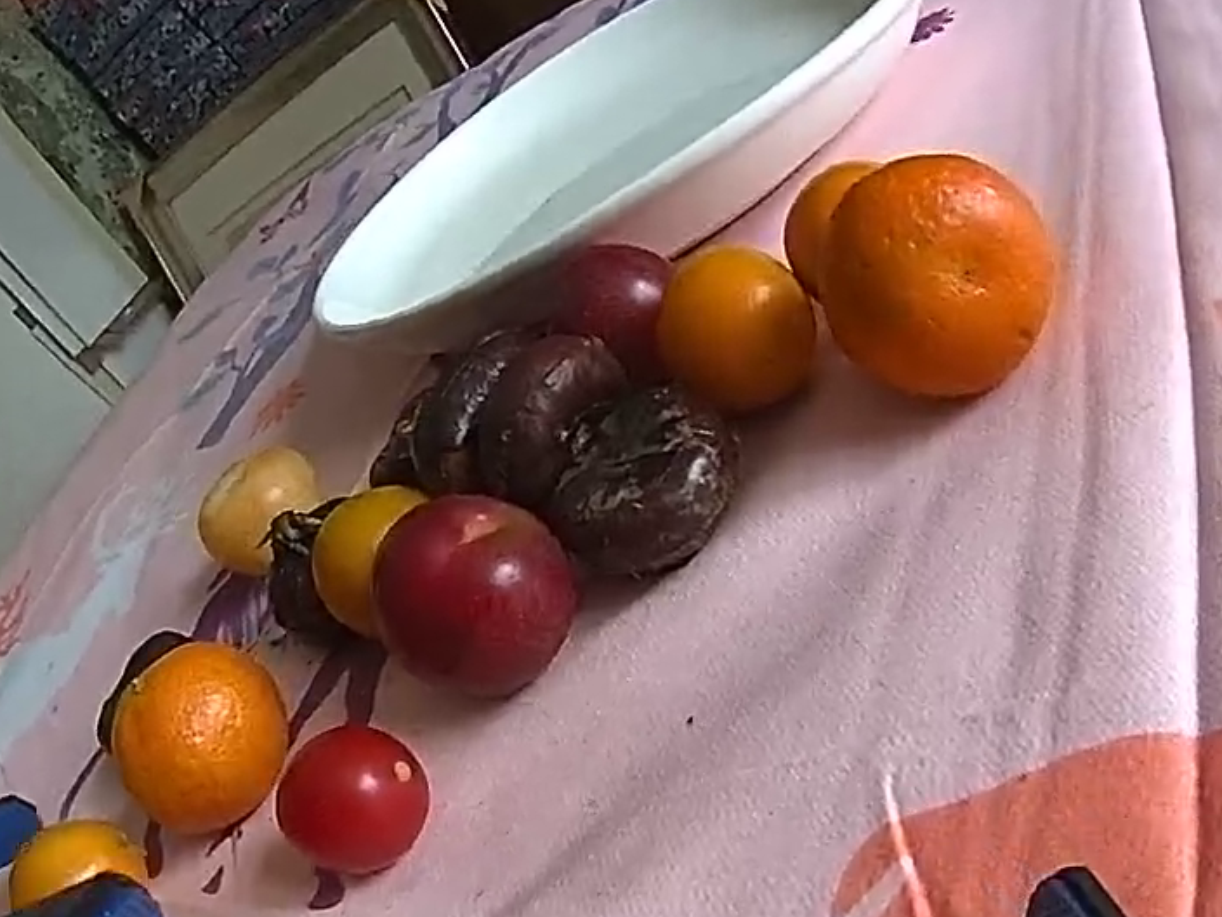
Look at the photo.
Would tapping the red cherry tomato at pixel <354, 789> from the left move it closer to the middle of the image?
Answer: yes
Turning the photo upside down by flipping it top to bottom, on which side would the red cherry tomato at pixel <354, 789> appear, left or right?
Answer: left
